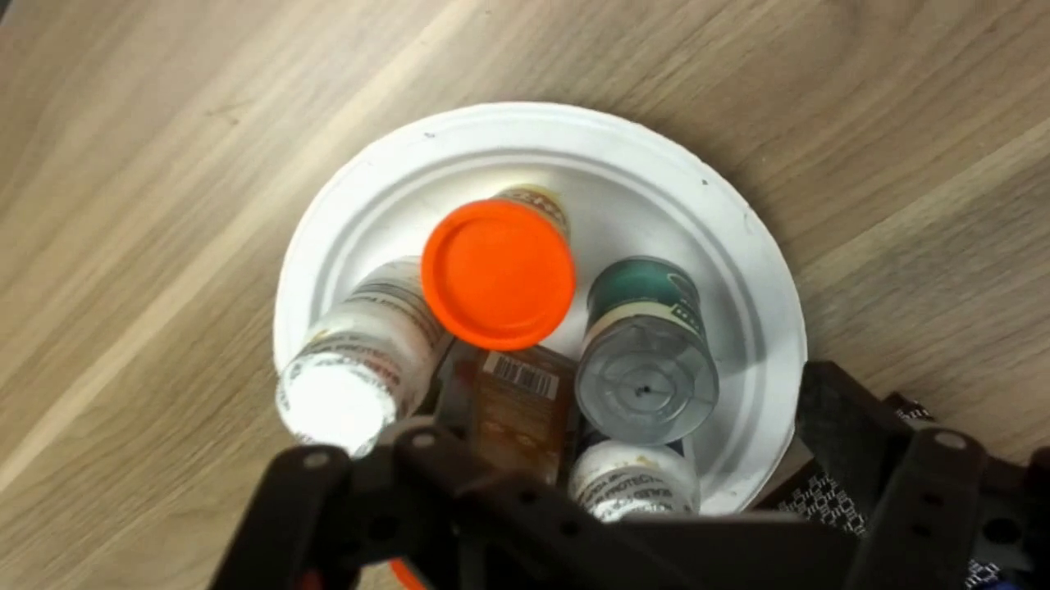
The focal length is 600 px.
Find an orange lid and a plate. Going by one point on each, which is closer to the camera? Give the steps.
Orange lid: at (497, 256), depth ~ 19.5 cm
Plate: at (654, 206), depth ~ 22.1 cm
Compare the depths: 19.5 < 22.1
Closer: orange lid
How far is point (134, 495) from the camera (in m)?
0.346
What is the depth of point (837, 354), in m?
0.244
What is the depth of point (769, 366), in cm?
23.2
